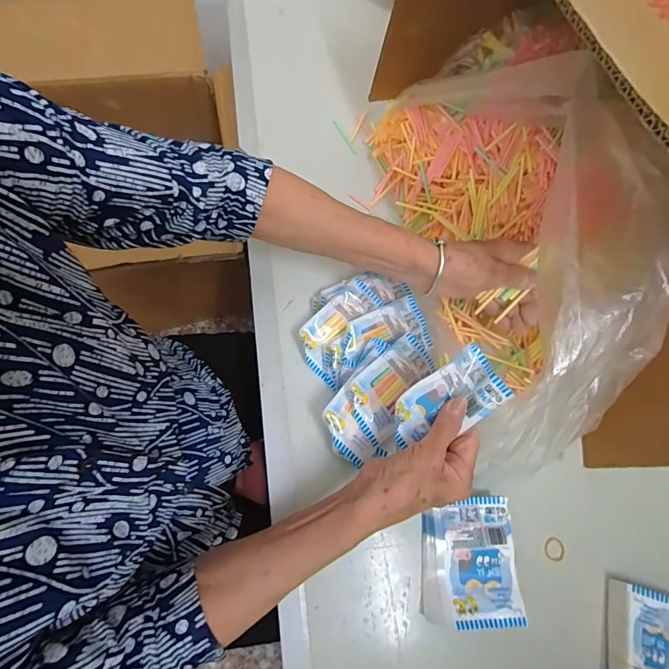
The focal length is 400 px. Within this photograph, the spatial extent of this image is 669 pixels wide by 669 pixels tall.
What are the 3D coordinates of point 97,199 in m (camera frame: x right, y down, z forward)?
(-0.156, -0.089, 0.261)

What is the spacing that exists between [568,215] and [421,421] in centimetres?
19.8

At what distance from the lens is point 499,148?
1.575 feet

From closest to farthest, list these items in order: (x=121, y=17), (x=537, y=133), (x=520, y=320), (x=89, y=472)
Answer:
1. (x=89, y=472)
2. (x=520, y=320)
3. (x=537, y=133)
4. (x=121, y=17)

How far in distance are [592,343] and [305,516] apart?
0.827ft

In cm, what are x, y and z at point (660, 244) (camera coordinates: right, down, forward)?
(23.5, -6.5, 28.6)

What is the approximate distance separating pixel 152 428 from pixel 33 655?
150 mm

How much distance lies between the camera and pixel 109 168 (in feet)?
0.85

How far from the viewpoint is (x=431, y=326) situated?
1.458 ft

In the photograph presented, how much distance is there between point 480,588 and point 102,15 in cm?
94.2

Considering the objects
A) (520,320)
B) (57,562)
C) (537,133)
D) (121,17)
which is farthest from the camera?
(121,17)

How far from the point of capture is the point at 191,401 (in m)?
0.44

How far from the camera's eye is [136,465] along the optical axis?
0.29 m

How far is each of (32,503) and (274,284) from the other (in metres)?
0.29

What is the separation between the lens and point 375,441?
37.8 cm

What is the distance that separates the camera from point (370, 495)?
30.2 cm

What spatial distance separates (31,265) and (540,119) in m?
0.50

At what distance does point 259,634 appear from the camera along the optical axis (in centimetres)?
50.5

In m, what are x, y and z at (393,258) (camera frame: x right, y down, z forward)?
(0.054, -0.071, 0.368)

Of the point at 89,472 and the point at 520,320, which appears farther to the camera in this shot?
the point at 520,320

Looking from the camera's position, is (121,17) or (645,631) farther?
(121,17)

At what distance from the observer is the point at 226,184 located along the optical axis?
0.34 meters

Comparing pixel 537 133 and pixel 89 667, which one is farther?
pixel 537 133
